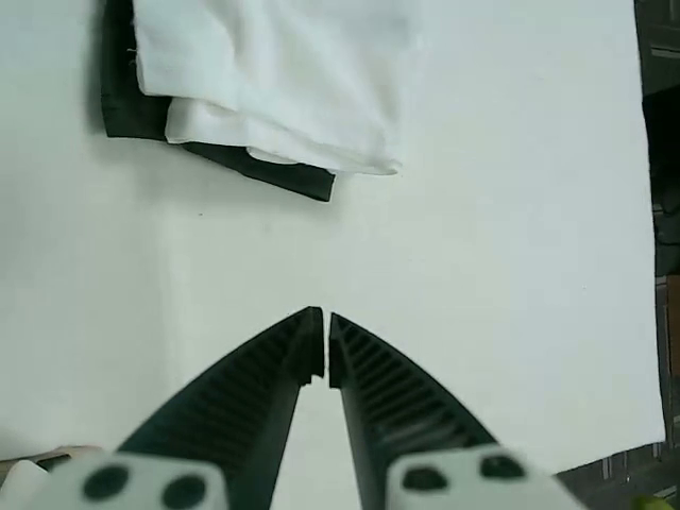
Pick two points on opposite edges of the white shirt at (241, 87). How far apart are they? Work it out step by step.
Real span ≈ 12.6 cm
Opposite edges: (139, 87), (397, 87)
Span in pixels = 397 − 139 = 258 px
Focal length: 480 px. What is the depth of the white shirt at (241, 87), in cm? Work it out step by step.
Distance = focal length × real span ÷ span in pixels = 480 × 12.6 ÷ 258 = 23.4 cm
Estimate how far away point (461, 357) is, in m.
0.320
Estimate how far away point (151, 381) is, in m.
0.242
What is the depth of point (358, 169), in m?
0.255
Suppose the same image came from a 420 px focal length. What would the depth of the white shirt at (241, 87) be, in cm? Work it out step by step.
Distance = focal length × real span ÷ span in pixels = 420 × 12.6 ÷ 258 = 20.5 cm
